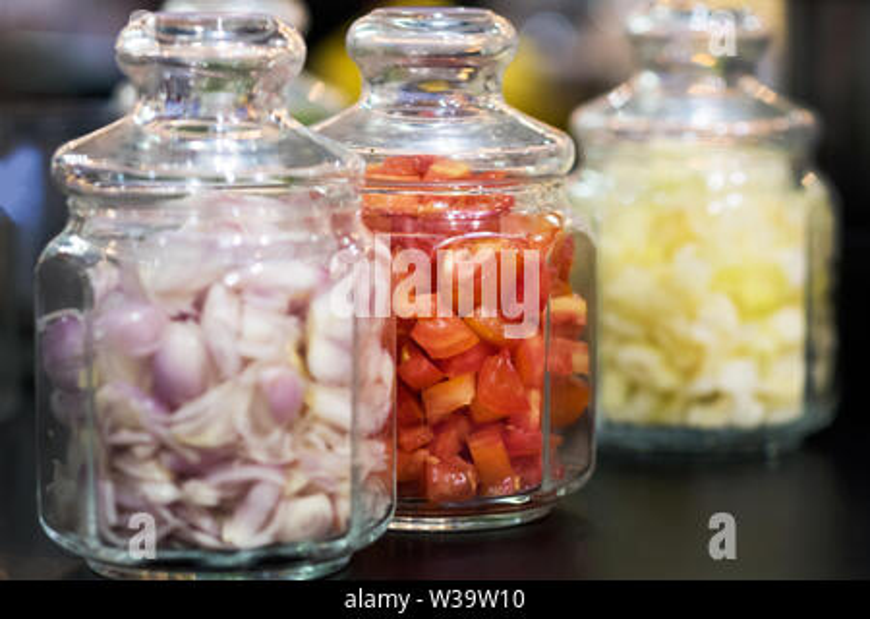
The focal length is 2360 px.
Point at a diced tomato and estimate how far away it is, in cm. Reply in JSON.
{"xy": [443, 337], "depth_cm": 68.4}
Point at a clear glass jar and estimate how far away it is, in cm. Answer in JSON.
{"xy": [211, 324], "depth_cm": 62.8}
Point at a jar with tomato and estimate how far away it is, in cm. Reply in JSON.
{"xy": [474, 271], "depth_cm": 68.8}
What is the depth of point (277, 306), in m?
0.633
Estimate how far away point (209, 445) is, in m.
0.627
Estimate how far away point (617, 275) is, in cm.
82.1
